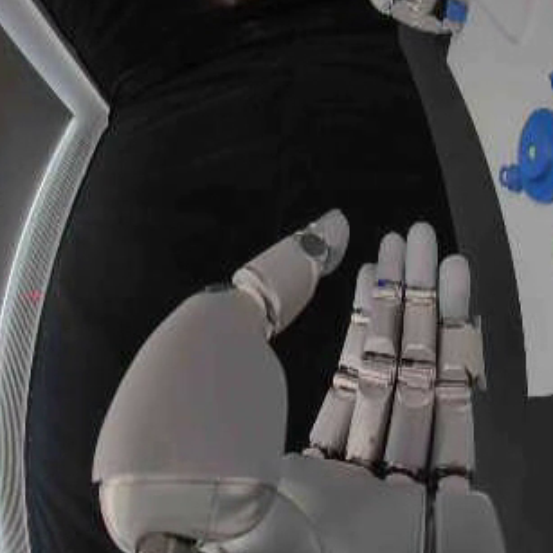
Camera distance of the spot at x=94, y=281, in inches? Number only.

39.4

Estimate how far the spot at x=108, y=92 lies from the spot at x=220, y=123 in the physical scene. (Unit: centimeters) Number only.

113.3

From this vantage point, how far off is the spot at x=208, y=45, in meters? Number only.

1.284

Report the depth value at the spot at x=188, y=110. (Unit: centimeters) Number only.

120.9

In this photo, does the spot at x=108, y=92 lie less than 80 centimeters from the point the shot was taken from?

nope

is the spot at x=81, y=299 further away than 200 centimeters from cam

nope

